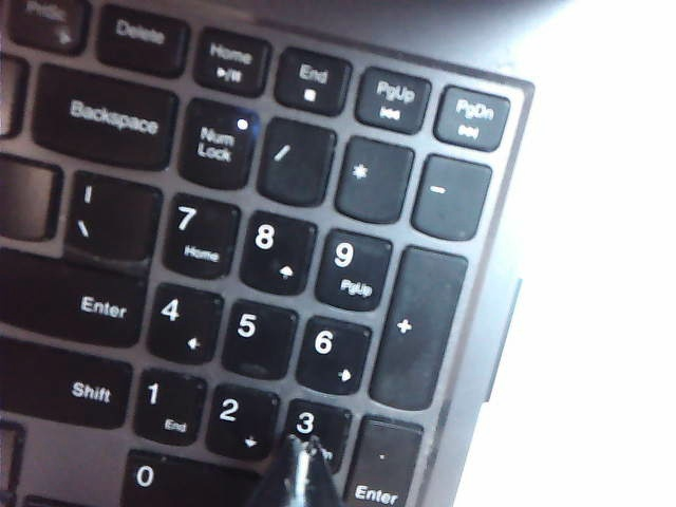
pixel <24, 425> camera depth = 10.3 cm.
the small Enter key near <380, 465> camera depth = 10.4 cm.
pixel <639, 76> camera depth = 10.9 cm.
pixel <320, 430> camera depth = 10.3 cm.
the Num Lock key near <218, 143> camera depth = 9.4 cm.
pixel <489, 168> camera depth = 9.4 cm.
